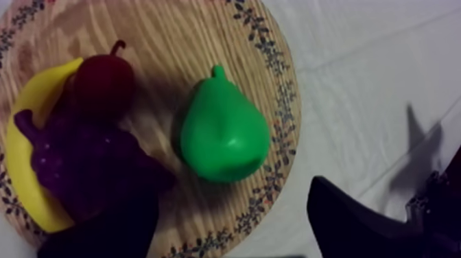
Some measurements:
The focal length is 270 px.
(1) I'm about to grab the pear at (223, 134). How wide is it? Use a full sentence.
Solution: The breadth of the pear at (223, 134) is about 6.8 cm.
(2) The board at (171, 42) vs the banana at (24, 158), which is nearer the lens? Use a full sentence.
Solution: Comparing the board at (171, 42) with the banana at (24, 158), the nearer to the camera is the banana.
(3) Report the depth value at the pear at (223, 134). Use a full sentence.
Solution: The estimated depth of the pear at (223, 134) from the camera is 18.2 cm.
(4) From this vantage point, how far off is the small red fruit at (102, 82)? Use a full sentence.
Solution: The scene depth at the small red fruit at (102, 82) is 17.0 cm.
